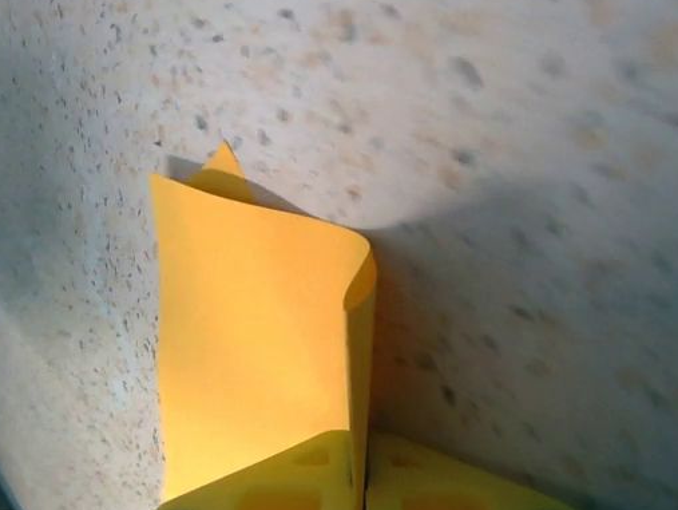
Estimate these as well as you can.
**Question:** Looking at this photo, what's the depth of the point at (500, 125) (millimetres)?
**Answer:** 65 mm

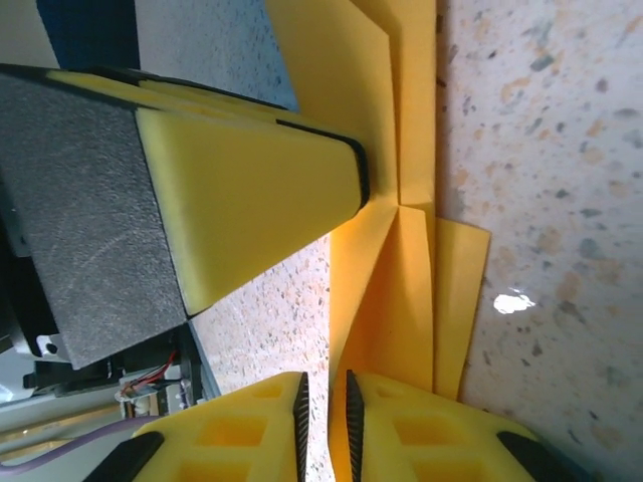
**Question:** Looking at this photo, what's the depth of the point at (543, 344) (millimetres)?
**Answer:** 62 mm

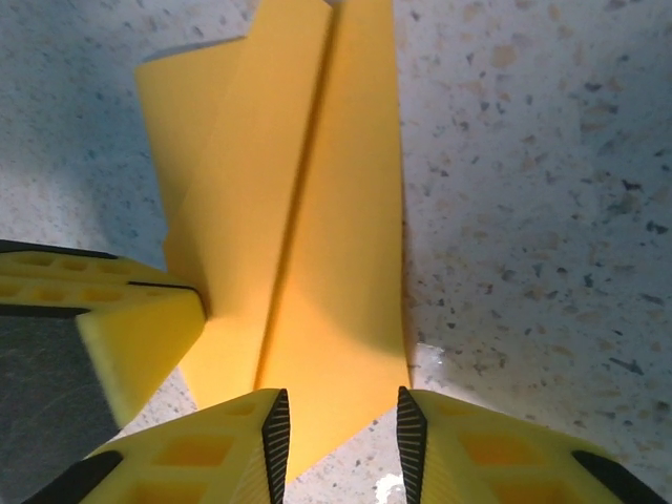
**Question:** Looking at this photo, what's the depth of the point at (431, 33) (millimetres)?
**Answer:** 82 mm

